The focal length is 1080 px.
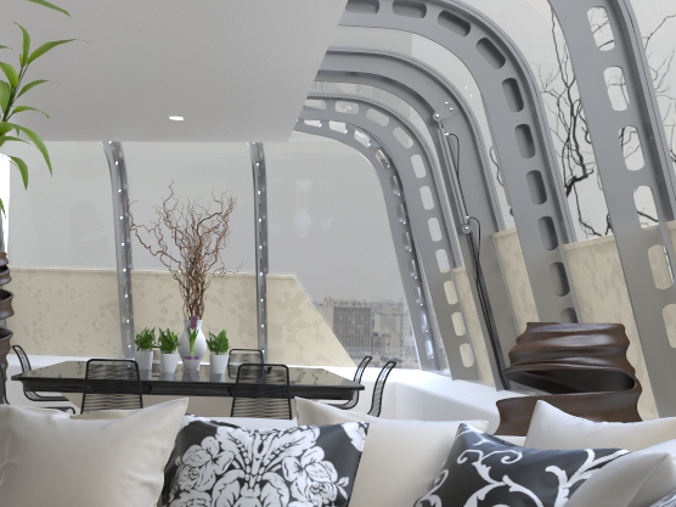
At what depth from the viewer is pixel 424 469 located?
9.98 feet

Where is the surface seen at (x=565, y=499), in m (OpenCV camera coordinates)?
(0.56, 0.61, 2.64)

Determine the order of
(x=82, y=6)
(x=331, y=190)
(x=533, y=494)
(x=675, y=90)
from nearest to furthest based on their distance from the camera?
(x=533, y=494) → (x=675, y=90) → (x=82, y=6) → (x=331, y=190)

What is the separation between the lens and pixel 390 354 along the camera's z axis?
39.0 ft

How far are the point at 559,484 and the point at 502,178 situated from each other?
4394 mm

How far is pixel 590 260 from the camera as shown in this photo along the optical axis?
6374 mm

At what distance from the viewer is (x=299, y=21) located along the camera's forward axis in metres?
6.22

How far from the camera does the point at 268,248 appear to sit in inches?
465

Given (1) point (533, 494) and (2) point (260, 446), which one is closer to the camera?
(1) point (533, 494)

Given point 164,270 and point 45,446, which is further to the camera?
point 164,270

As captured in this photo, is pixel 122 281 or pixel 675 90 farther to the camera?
pixel 122 281

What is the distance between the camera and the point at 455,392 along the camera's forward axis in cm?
896

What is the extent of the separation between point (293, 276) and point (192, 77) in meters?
4.36

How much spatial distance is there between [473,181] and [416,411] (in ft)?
8.99

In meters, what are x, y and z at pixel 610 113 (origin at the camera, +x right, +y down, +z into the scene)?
(1.32, -0.67, 5.31)

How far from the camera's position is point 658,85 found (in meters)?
5.17

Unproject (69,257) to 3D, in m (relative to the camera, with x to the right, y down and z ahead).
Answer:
(-3.03, 0.04, 12.14)

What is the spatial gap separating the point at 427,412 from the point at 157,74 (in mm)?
3903

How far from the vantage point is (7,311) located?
10.7 m

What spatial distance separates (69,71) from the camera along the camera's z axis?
25.0 feet

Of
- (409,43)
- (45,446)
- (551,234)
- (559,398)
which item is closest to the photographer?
(45,446)

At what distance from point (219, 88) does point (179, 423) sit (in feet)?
17.4

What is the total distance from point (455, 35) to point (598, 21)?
1.36 m
